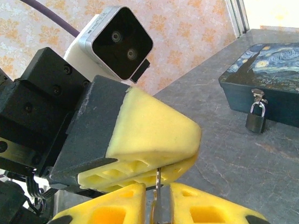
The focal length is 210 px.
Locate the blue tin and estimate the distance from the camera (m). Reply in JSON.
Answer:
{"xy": [285, 87], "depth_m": 0.297}

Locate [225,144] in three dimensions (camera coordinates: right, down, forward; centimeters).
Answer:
(13.4, 5.7, 37.2)

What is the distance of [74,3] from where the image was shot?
56.5 centimetres

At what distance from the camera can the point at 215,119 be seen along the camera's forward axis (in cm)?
43.2

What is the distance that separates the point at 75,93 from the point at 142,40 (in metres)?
0.069

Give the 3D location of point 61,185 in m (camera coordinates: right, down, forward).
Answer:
(-0.045, 0.037, 0.110)

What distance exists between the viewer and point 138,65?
17.3 cm

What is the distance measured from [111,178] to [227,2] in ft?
2.470

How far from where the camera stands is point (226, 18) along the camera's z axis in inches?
28.02

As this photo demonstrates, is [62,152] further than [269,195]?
No

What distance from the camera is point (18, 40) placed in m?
0.559

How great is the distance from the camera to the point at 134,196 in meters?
0.077

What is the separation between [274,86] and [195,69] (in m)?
0.342

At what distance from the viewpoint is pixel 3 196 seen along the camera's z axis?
14.28 inches

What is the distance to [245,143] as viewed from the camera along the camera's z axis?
352 millimetres

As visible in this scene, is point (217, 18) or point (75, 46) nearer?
point (75, 46)

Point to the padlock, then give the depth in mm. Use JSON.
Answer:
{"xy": [256, 117], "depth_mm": 346}

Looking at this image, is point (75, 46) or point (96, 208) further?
point (75, 46)

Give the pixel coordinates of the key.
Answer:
[156, 204]

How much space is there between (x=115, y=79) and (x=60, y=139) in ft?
0.235
